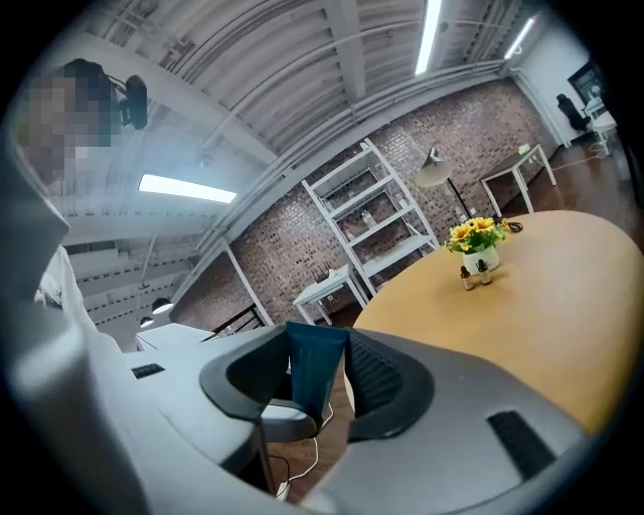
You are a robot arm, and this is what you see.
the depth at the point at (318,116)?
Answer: approximately 1995 millimeters
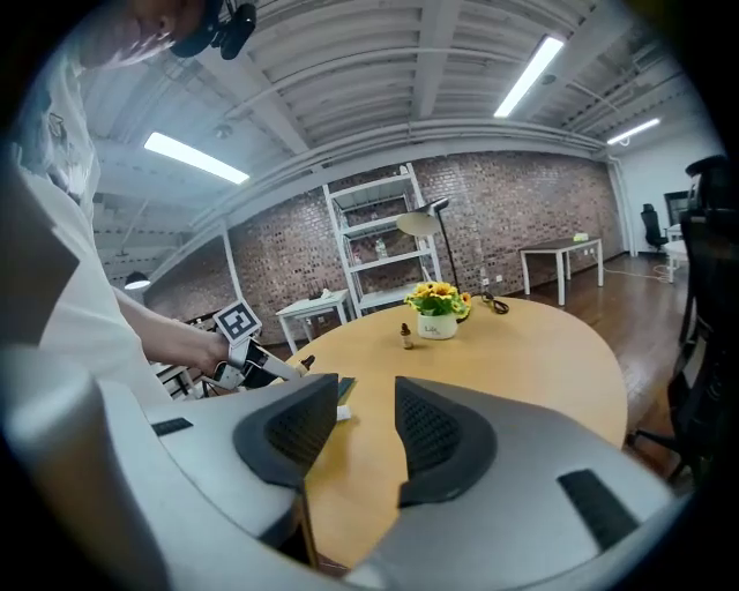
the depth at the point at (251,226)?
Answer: approximately 2649 millimeters
